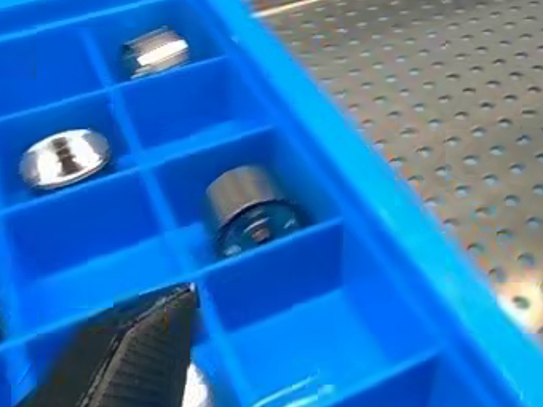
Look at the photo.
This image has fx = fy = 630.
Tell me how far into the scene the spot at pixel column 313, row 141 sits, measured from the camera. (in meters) 0.211
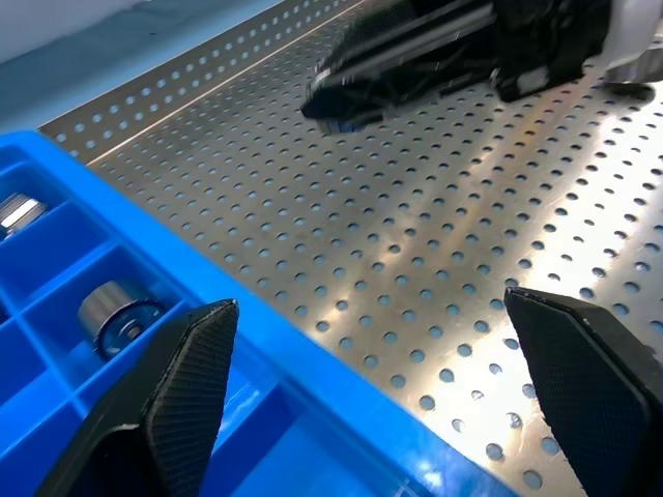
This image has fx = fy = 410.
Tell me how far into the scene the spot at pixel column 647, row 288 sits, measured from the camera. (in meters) 0.197
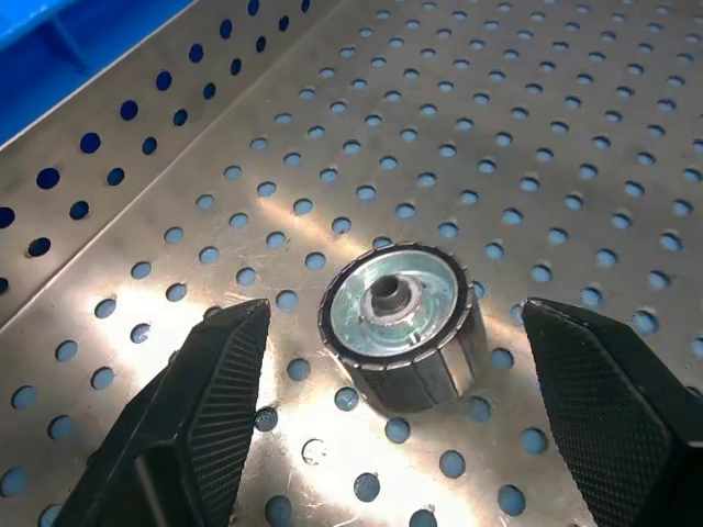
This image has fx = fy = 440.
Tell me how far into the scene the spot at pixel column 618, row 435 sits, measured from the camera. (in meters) 0.067
